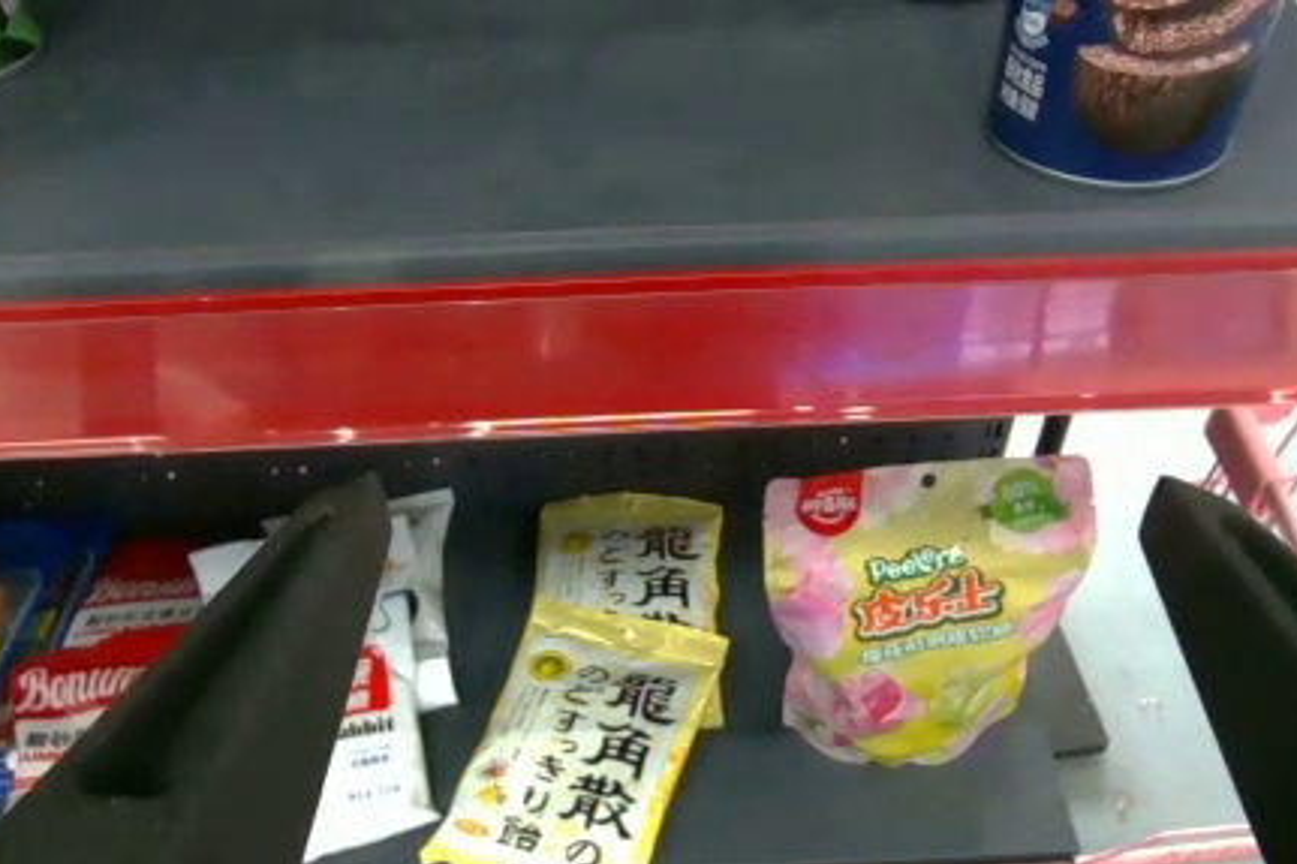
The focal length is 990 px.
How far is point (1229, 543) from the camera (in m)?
0.112
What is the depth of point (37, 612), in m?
0.667
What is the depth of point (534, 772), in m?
0.583
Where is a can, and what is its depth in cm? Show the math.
Position in the image: (1126, 73)
Endpoints: (997, 93), (1247, 93)
Size in the image = 1247 - 997 = 250 px
Physical size ~ 6.0 cm
Depth = focal length * physical size / size in the image = 990 * 6.0 / 250 = 23.8 cm
